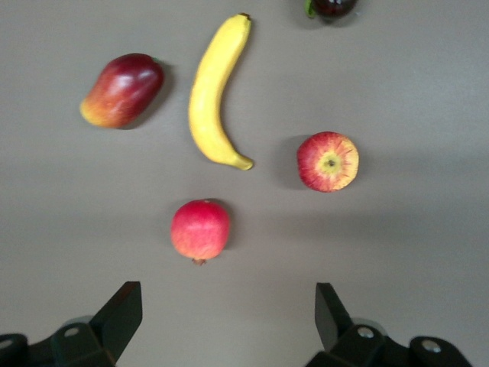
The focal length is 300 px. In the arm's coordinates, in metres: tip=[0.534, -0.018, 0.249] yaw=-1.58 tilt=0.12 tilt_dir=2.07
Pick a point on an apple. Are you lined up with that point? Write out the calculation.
Apple: at (326, 154)
Spot straight below the gripper: (258, 204)
Offset right in the picture ~ 0.083 m
Offset up in the picture ~ 0.071 m
Picture right, in the arm's axes = (cos(yaw), sin(yaw)) = (cos(-1.58), sin(-1.58)) = (-0.009, -1.000)
Picture up, in the arm's axes = (-sin(yaw), cos(yaw)) = (1.000, -0.009)
Move = offset right * picture right + offset up * picture up = 0.083 * (-0.009, -1.000) + 0.071 * (1.000, -0.009) = (0.070, -0.084) m
Target = tip + move = (0.534, -0.018) + (0.070, -0.084) = (0.604, -0.102) m
Distance to move = sqrt(0.070**2 + (-0.084)**2) = 0.109 m
Lined up (within 0.02 m)? 0.109 >= 0.02, so no
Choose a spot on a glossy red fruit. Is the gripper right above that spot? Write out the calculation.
Glossy red fruit: at (201, 223)
Spot straight below the gripper: (258, 204)
Offset right in the picture ~ -0.067 m
Offset up in the picture ~ -0.012 m
Picture right, in the arm's axes = (cos(yaw), sin(yaw)) = (cos(-1.58), sin(-1.58)) = (-0.009, -1.000)
Picture up, in the arm's axes = (-sin(yaw), cos(yaw)) = (1.000, -0.009)
Move = offset right * picture right + offset up * picture up = -0.067 * (-0.009, -1.000) + (-0.012) * (1.000, -0.009) = (-0.011, 0.067) m
Target = tip + move = (0.534, -0.018) + (-0.011, 0.067) = (0.523, 0.049) m
Distance to move = sqrt((-0.011)**2 + 0.067**2) = 0.068 m
Lined up (within 0.02 m)? 0.068 >= 0.02, so no
